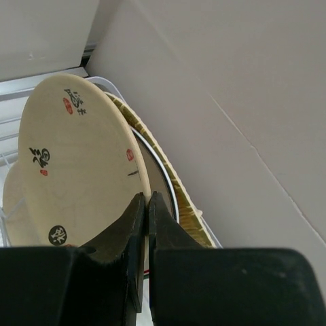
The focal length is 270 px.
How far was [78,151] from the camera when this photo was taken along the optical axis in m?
0.18

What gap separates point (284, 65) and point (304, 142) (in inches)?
3.80

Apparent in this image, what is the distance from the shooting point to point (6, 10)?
33.1 cm

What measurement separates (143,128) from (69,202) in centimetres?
9.1

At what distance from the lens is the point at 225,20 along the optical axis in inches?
12.96

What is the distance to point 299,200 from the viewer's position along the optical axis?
368mm

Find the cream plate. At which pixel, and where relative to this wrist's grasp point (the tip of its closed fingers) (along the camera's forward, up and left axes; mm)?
(73, 163), offset (39, 20, 56)

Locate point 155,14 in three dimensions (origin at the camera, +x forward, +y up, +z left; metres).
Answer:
(0.386, 0.215, 0.010)

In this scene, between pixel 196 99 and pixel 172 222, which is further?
pixel 196 99

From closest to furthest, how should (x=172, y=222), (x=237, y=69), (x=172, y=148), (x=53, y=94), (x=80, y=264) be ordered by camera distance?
1. (x=80, y=264)
2. (x=172, y=222)
3. (x=53, y=94)
4. (x=237, y=69)
5. (x=172, y=148)

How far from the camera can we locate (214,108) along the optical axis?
39.0 centimetres

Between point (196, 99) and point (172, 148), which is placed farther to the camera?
point (172, 148)

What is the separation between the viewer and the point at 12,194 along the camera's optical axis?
0.27 m

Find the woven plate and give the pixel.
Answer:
(172, 174)

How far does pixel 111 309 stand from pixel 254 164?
362 millimetres

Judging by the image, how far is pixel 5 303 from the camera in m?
0.03

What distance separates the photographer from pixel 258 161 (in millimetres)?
380

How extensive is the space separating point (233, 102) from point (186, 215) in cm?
19.1

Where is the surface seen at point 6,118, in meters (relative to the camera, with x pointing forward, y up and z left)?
(0.387, 0.065, 0.228)
